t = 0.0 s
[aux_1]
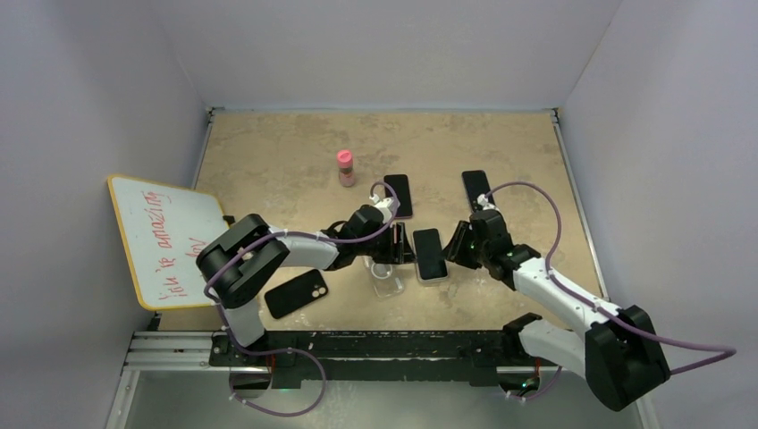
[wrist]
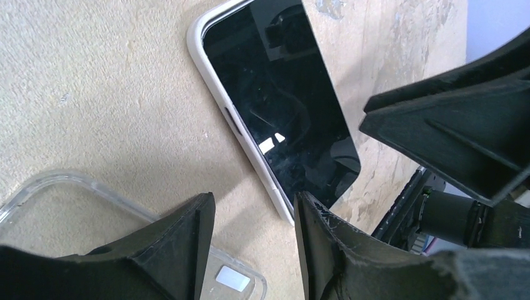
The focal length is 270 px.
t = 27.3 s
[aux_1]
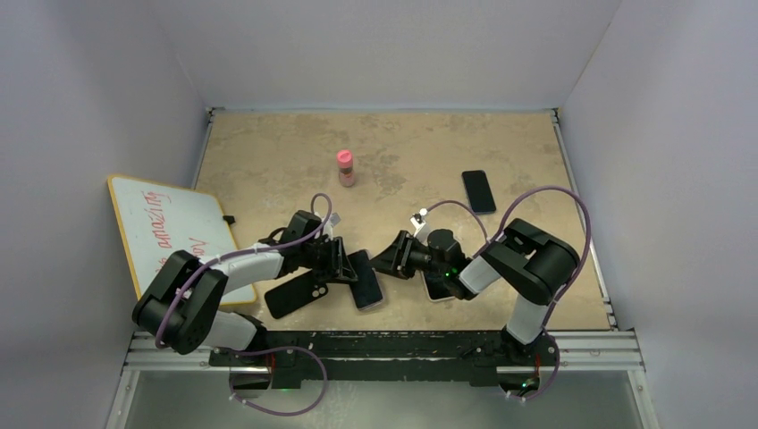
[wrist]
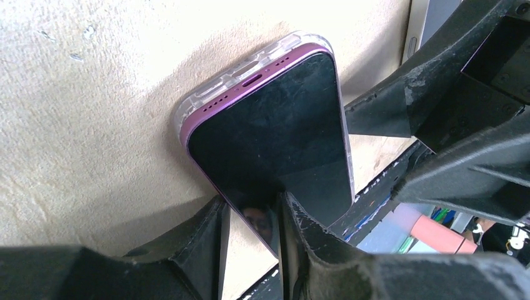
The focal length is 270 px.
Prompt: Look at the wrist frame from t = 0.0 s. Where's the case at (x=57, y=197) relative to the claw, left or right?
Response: Left

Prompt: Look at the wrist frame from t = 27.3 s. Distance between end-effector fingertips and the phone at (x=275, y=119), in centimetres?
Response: ~5.1 cm

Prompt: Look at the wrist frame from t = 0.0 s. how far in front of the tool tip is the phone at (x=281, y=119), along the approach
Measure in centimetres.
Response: ~4.4 cm

